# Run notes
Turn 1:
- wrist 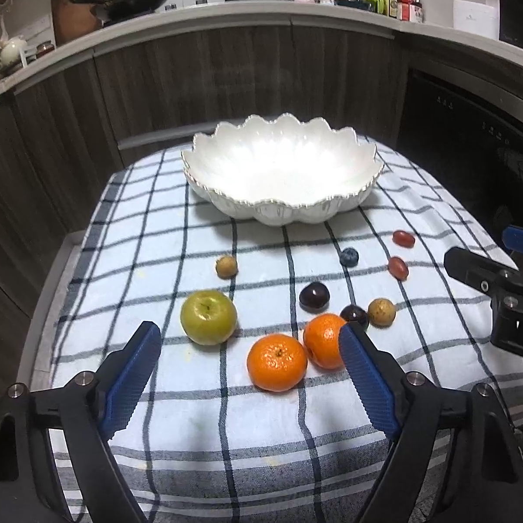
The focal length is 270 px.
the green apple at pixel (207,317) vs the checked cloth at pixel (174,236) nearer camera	the green apple
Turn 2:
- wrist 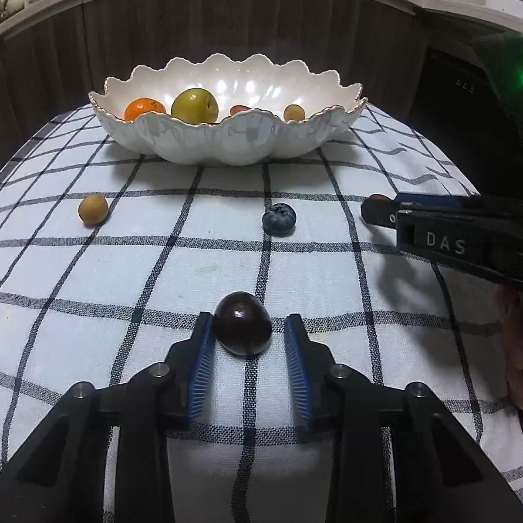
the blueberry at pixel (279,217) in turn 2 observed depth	6.5 in
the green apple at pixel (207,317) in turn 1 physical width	1.8 in
